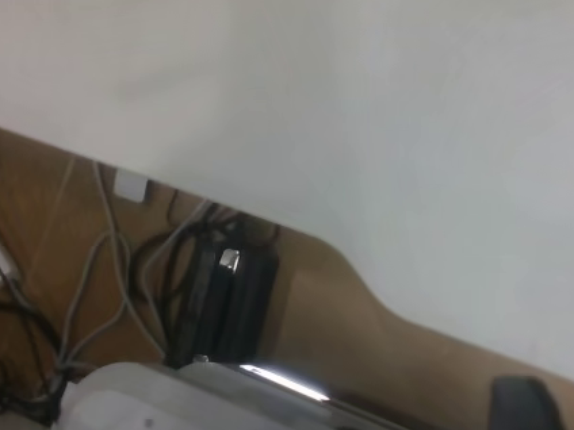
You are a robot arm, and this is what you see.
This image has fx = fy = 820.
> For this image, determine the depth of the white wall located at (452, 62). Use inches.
The white wall located at (452, 62) sits about 16.9 in away.
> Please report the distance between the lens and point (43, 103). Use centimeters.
About 51.2 cm.
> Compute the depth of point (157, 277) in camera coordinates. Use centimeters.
Roughly 158.7 cm from the viewpoint.
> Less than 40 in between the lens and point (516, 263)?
yes
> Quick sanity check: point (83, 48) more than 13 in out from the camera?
yes
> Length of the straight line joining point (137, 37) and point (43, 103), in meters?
I'd say 0.071 m.
